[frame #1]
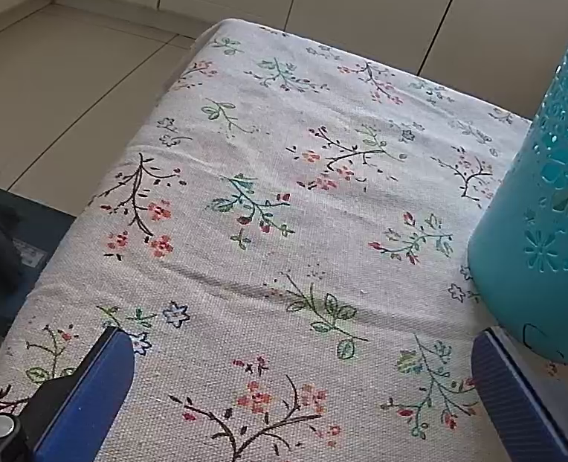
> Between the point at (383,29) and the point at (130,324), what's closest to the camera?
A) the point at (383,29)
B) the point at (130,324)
B)
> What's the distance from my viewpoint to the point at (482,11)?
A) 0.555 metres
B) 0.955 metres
B)
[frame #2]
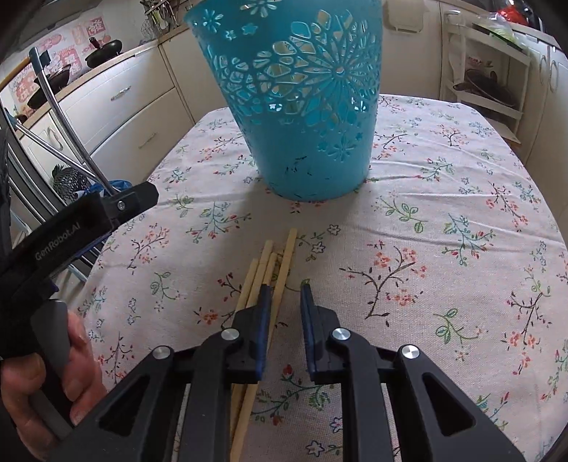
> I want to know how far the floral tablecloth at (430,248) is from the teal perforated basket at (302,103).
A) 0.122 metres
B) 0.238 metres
A)
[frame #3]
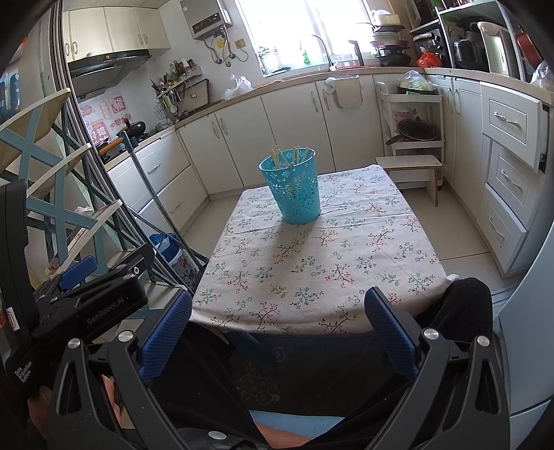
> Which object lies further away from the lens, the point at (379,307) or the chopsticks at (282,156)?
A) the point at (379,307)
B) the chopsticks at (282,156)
B)
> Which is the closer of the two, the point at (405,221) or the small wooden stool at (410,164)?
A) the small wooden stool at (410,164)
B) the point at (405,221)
B)
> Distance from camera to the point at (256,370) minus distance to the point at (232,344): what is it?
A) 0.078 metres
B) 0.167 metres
B)
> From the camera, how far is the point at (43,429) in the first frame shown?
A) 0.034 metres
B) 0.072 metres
B)
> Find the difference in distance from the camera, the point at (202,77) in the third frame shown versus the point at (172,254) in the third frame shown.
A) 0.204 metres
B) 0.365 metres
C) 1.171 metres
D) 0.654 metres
D)
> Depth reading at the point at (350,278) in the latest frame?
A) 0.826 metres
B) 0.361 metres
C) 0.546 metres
B)
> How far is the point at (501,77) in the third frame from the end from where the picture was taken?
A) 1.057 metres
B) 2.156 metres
A)
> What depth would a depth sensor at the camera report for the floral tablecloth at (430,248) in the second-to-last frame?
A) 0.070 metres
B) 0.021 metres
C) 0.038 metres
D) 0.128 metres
D)
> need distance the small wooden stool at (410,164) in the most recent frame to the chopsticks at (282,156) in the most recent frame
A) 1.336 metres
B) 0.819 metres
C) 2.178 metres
B)
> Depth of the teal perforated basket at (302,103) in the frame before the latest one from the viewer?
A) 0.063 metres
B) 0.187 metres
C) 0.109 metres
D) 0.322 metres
C)
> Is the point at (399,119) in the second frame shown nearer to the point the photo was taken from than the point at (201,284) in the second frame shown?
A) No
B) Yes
A)
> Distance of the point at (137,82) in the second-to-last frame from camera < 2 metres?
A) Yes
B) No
A)
